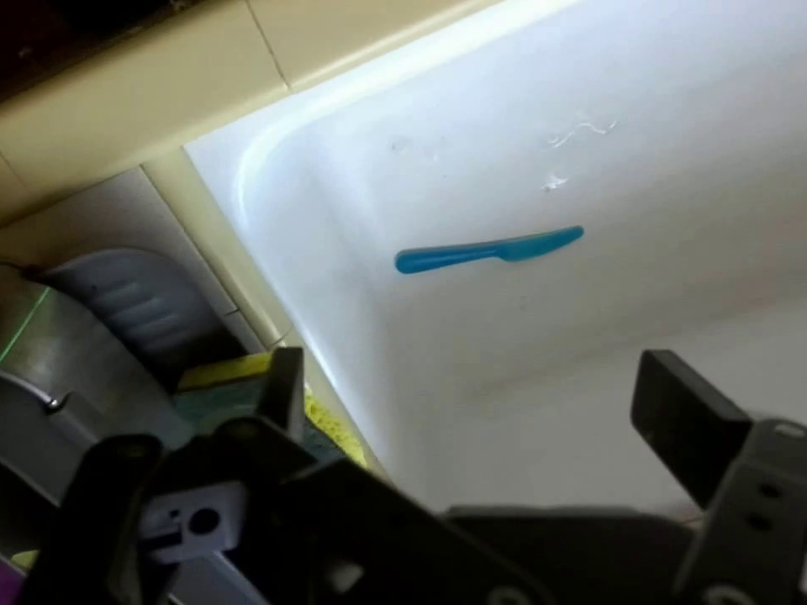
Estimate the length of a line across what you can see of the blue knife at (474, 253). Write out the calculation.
True size ≈ 16.9 cm
Endpoints: (394, 265), (578, 239)
Size in pixels = √((578 − 394)² + (265 − 239)²) = 186 px
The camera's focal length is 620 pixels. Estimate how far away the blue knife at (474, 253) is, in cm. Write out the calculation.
Depth = focal length × true size / size in pixels = 620 × 16.9 / 186 = 56.3 cm
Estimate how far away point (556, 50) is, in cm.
47.1
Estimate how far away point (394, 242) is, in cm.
56.2
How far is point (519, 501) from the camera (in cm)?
71.3
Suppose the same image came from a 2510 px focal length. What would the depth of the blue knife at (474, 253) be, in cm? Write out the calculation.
Depth = focal length × true size / size in pixels = 2510 × 16.9 / 186 = 228.1 cm
